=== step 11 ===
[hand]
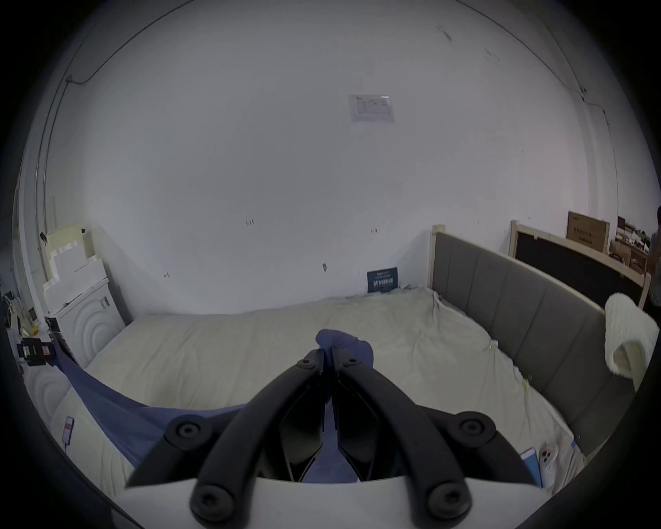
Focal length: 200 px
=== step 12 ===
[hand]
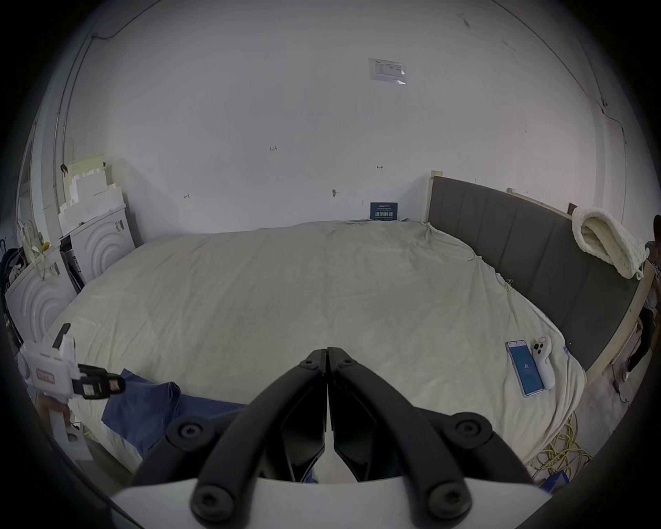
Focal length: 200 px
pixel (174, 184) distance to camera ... 0.98 m
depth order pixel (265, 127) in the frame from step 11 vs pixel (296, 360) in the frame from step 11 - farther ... pixel (265, 127) in the frame from step 11
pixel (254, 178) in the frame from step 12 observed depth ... 1.03 m
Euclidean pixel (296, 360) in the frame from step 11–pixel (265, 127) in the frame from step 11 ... 1.02 m
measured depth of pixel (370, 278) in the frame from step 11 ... 1.06 m
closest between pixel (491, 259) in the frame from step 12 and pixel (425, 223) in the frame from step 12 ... pixel (491, 259) in the frame from step 12
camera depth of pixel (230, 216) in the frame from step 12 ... 1.13 m
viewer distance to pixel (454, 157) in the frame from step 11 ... 0.87 m
